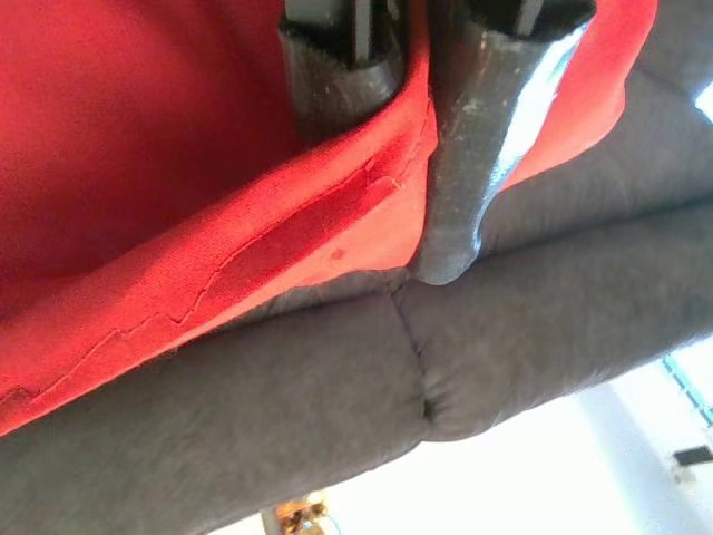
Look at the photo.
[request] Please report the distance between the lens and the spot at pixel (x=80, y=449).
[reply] around 43 cm
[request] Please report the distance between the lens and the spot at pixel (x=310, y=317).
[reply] around 56 cm
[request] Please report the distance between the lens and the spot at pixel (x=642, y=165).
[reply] around 70 cm
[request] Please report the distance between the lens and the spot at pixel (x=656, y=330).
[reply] around 62 cm
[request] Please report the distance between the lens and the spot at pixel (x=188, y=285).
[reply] around 6 cm
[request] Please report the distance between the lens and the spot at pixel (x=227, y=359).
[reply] around 50 cm
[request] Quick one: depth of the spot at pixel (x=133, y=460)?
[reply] around 44 cm
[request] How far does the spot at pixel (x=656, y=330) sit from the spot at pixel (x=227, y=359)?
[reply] around 59 cm
